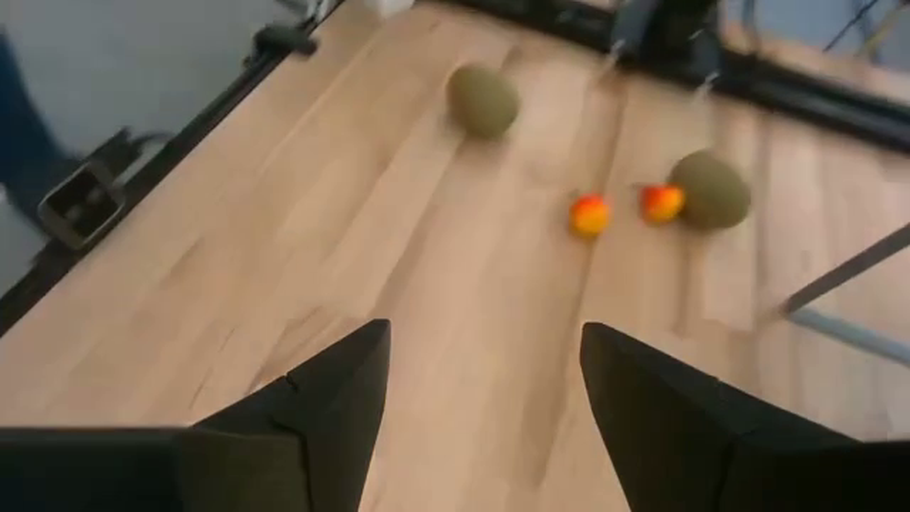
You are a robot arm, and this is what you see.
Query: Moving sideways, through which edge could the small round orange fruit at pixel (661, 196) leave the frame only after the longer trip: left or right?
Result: Left
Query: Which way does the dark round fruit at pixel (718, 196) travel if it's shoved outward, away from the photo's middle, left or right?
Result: Right
